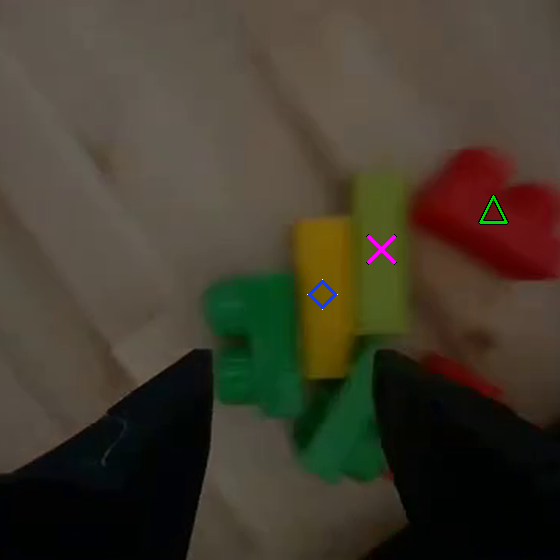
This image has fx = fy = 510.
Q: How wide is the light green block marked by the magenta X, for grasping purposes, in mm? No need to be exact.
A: approximately 24 mm
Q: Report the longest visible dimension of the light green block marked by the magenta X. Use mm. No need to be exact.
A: approximately 73 mm
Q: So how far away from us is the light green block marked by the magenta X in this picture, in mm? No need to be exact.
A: approximately 228 mm
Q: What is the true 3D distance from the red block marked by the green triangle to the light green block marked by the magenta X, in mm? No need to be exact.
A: approximately 49 mm
